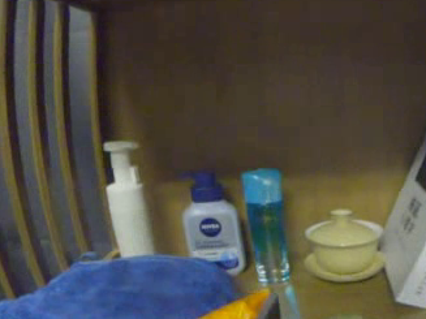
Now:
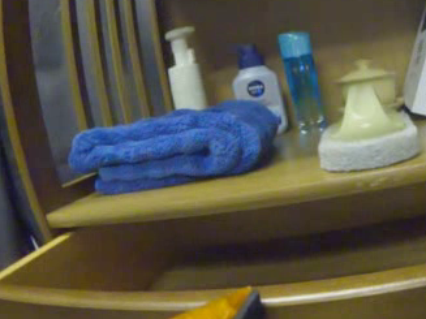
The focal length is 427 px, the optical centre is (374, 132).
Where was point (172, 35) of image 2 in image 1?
[112, 148]
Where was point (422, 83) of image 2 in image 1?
[414, 272]
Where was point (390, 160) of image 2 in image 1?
out of view
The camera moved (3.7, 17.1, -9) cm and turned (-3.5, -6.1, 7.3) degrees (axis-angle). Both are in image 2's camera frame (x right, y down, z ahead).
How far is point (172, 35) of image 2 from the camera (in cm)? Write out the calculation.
In image 1: (112, 148)
Lens distortion: too large to triangulate
Depth ≈ 51.5 cm
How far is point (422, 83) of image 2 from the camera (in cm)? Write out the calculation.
In image 1: (414, 272)
Lens distortion: too large to triangulate
Depth ≈ 44.7 cm
